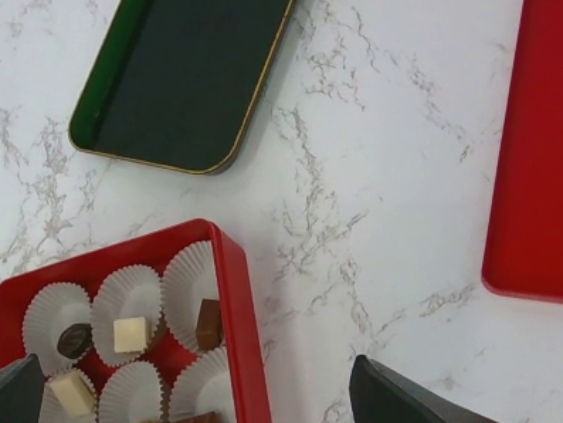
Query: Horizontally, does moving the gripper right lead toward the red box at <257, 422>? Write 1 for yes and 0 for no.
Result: 1
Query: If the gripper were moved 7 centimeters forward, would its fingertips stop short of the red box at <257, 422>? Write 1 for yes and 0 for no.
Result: 1
